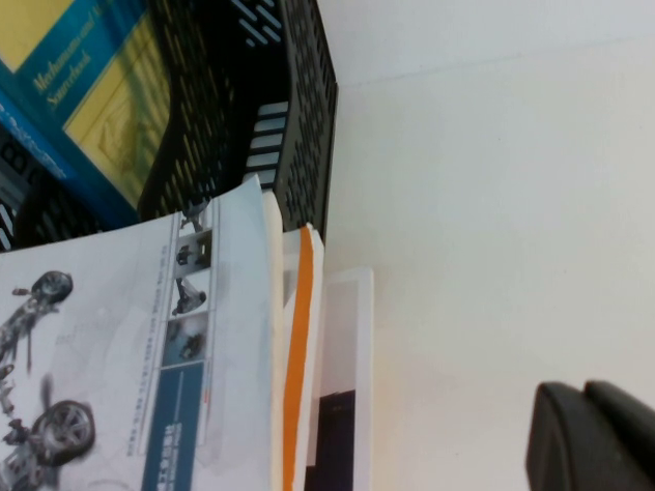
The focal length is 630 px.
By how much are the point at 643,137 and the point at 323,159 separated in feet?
0.759

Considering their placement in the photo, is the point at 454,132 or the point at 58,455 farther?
the point at 454,132

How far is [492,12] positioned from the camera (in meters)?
0.530

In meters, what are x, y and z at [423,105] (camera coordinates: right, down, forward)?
(0.082, -0.120, 0.540)

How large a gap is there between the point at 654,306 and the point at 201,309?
25.8 cm

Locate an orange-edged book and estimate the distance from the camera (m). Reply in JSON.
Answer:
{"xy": [297, 350], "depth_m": 0.292}

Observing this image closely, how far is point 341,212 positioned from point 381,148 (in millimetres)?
75

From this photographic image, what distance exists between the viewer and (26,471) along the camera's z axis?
0.856 ft

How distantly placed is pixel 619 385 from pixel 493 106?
261 mm

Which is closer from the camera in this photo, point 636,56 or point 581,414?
point 581,414

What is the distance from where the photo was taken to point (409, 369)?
37.5 cm

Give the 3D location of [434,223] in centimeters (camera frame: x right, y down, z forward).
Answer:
(7.6, -1.6, 44.8)

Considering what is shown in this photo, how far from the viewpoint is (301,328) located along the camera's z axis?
299 millimetres

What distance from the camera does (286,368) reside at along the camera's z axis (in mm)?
286

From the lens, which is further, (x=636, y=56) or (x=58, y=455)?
(x=636, y=56)

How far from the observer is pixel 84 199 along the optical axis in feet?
1.391

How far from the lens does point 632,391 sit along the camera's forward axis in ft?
1.105

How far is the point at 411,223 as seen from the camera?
1.485 feet
